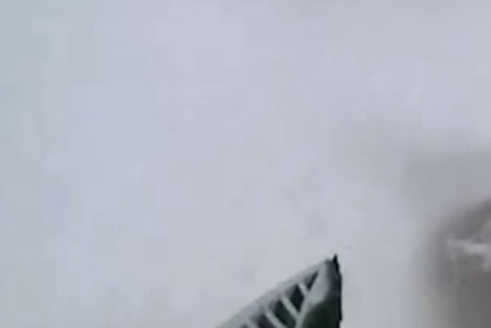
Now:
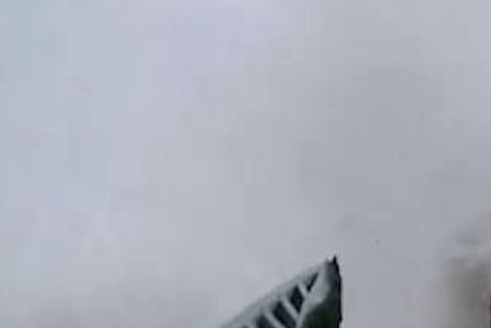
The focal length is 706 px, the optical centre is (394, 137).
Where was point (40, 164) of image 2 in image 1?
[6, 219]
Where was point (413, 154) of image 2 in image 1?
[376, 154]
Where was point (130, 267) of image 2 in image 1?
[107, 308]
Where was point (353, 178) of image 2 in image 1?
[319, 187]
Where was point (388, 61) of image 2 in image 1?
[342, 67]
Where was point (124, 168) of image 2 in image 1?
[91, 211]
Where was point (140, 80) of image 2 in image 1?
[98, 122]
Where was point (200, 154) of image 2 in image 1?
[164, 186]
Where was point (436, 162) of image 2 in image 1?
[400, 159]
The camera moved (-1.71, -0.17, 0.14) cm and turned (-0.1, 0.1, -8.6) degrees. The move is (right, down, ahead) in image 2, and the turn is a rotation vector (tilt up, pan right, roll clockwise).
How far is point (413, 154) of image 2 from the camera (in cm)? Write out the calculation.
In image 1: (376, 154)
Lens distortion: small
Corrected for the turn = (376, 154) rotated by (0.1, -0.1, 8.6) degrees = (373, 150)
Disparity in x = 373 - 413 = -40 px
Pixels from centre = 373 - 394 = -21 px
Depth = (focal length · move right - pixels from centre · move ahead) / disparity = (706 · (-1.71) - (-21) · 0.14) / (-40) = (-1207.26 - (-2.94)) / (-40) = -1204.32 / (-40) = 30.1 cm
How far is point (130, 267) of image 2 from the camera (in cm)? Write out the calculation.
In image 1: (107, 308)
Lens distortion: small
Corrected for the turn = (107, 308) rotated by (0.1, -0.1, 8.6) degrees = (83, 262)
Disparity in x = 83 - 130 = -47 px
Pixels from centre = 83 - 394 = -311 px
Depth = (focal length · move right - pixels from centre · move ahead) / disparity = (706 · (-1.71) - (-311) · 0.14) / (-47) = (-1207.26 - (-43.54)) / (-47) = -1163.72 / (-47) = 24.8 cm
